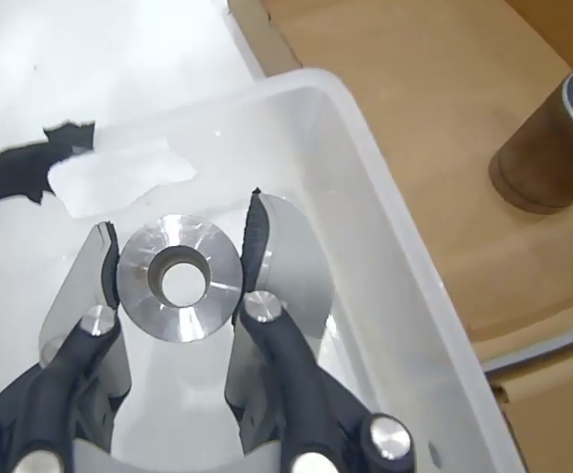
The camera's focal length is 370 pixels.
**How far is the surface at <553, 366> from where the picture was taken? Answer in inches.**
Maybe 6.3in.

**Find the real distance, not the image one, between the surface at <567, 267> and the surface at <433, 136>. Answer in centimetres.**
Estimated: 10.9cm.

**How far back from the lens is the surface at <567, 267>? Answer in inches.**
It's about 9.6in away.

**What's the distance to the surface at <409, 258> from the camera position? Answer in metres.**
I'd estimate 0.140m.

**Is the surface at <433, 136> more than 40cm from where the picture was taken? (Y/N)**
N

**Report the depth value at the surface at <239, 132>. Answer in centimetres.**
Around 18.4cm.

